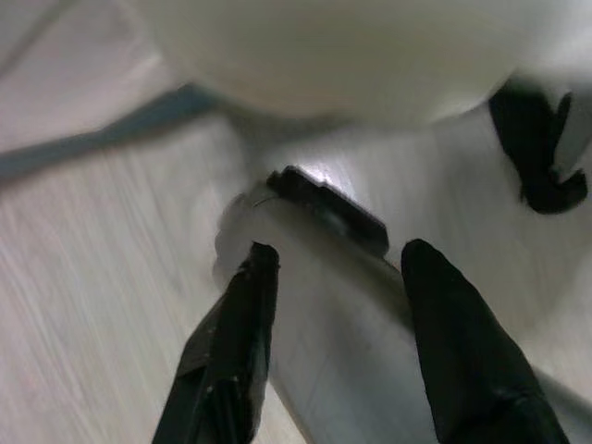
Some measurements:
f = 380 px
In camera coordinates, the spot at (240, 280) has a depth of 9 centimeters.
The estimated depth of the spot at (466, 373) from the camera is 7 centimeters.
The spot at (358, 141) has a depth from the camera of 49 centimeters.
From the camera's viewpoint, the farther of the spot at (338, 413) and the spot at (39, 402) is the spot at (39, 402).
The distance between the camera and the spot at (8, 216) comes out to 47 centimeters.
